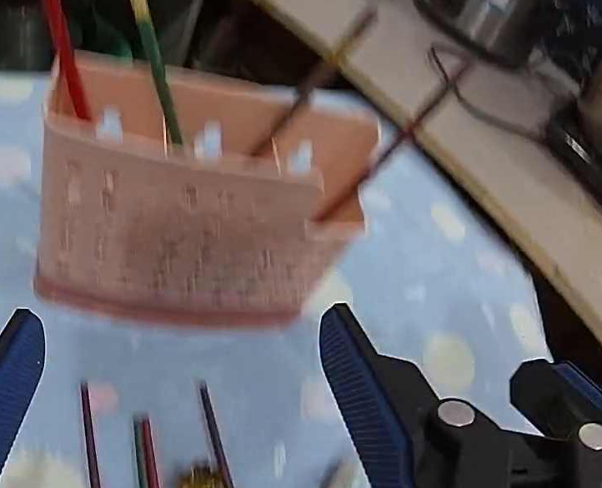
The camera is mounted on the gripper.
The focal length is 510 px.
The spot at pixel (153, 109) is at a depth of 26.6 cm.
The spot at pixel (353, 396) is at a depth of 10.2 cm.
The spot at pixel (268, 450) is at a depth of 30.1 cm.
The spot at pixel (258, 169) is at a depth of 23.4 cm.
